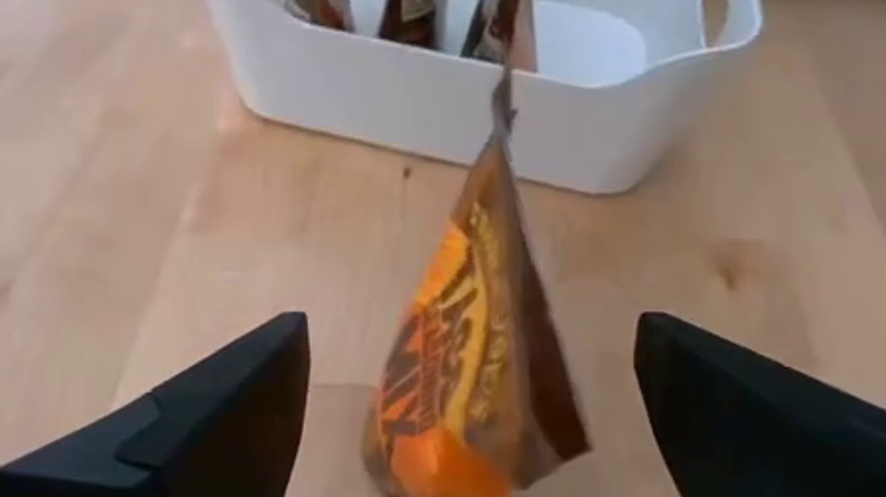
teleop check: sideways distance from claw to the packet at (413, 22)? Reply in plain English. 1.0 cm left, more or less.
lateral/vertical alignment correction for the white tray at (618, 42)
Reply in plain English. 9.2 cm right and 3.9 cm up to line up with the white tray at (618, 42).
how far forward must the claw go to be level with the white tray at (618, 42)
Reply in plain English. Estimated 23.6 cm.
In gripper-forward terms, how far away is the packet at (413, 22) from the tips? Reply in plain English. That'd be 15.6 cm.
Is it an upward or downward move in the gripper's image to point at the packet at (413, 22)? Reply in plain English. Direction: up.
